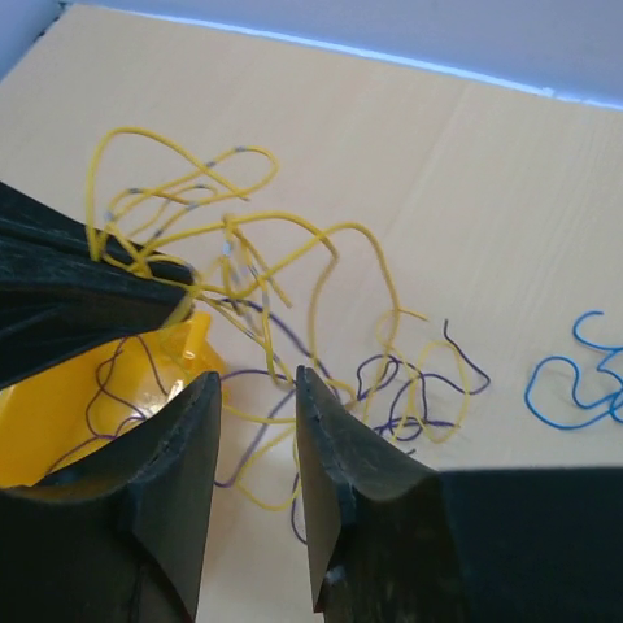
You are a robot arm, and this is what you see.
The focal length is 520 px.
gripper tip distance to the yellow bin at (48,421)	25.6 cm
